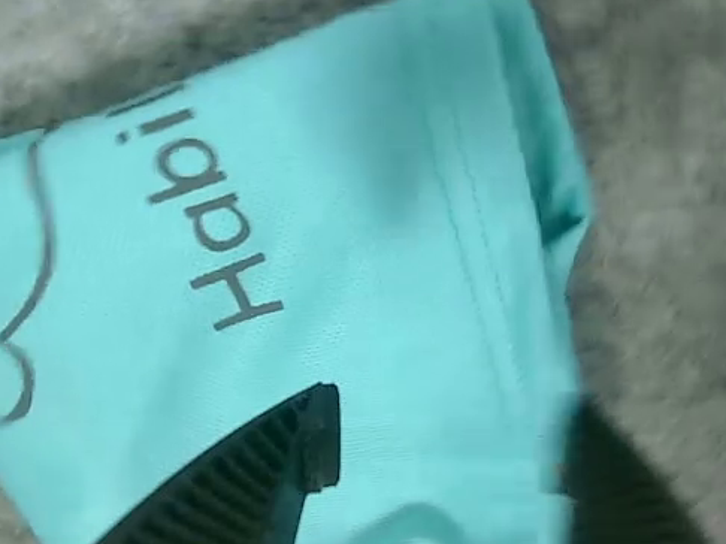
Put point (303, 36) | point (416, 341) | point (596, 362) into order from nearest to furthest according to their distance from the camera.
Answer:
point (303, 36) → point (416, 341) → point (596, 362)

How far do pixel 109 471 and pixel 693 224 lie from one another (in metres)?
0.166

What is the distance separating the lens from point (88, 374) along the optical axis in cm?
17.1

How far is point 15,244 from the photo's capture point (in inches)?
6.29

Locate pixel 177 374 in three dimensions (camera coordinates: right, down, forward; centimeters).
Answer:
(-4.7, 2.6, 17.0)

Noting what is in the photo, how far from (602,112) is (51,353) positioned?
14.6 cm

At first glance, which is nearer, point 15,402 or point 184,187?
point 184,187

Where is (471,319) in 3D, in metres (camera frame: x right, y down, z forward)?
(0.026, 0.011, 0.159)

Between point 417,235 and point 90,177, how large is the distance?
0.074m

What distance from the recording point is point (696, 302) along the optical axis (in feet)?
0.583

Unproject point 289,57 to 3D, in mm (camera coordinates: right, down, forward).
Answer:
(-15, -44, 142)

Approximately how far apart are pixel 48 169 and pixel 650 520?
0.139m

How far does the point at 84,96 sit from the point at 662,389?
17.1cm

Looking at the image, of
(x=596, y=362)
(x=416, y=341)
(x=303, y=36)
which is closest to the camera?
(x=303, y=36)

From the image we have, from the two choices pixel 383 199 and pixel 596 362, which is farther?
pixel 596 362

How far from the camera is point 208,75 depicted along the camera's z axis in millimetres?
146

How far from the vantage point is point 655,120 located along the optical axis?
160mm

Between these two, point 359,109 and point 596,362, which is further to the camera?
point 596,362

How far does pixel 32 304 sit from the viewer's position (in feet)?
0.540

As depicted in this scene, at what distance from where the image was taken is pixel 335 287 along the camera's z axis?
159 millimetres

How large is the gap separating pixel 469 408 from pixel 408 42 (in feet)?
0.291

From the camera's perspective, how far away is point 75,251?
0.160 m

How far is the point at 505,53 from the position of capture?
0.466ft
